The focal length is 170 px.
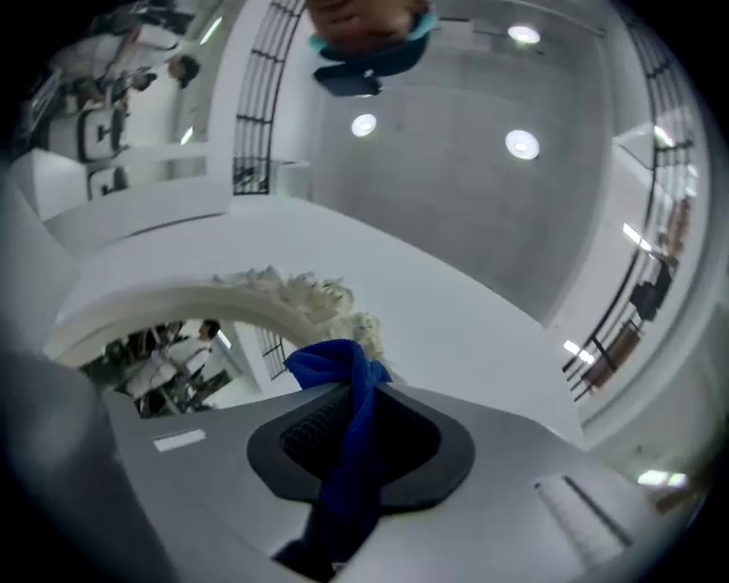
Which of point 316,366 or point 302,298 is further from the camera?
point 302,298

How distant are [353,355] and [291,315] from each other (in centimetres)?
12.5

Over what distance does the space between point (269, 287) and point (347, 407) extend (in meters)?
0.192

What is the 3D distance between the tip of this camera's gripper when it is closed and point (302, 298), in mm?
133

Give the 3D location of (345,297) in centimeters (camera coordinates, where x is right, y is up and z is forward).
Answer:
(-2.1, -0.3, 20.5)

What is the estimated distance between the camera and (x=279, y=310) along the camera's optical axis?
0.208 meters

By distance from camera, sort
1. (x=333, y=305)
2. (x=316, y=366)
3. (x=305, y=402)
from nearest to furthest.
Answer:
(x=305, y=402), (x=316, y=366), (x=333, y=305)

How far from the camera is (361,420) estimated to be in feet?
0.282

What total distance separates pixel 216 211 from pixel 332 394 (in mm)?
1333

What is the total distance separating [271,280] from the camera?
22.7cm

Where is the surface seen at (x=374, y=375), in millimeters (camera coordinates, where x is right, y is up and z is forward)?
(7, -51, 105)

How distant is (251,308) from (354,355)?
0.614 feet

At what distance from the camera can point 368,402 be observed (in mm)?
93

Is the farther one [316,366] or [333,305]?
[333,305]

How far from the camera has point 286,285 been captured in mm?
223

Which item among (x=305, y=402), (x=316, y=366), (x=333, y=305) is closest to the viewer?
(x=305, y=402)

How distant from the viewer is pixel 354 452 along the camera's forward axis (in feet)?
0.261

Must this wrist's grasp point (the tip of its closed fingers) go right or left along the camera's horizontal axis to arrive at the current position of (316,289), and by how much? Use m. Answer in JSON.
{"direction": "left", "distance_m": 0.053}

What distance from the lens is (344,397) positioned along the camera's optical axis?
90 millimetres

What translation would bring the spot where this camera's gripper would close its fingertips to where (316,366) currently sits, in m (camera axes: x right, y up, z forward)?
(-0.026, 0.004, 0.006)

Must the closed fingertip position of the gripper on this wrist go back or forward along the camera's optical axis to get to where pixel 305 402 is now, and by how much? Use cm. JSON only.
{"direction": "back", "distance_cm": 3.3}

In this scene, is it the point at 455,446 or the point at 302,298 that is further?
the point at 302,298

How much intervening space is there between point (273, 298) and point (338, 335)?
0.107m

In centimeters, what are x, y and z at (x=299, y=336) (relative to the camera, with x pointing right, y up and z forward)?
(-7.8, -5.0, 20.0)

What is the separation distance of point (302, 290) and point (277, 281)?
4.7cm

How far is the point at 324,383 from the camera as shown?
0.342ft

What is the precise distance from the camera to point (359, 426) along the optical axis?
84 mm
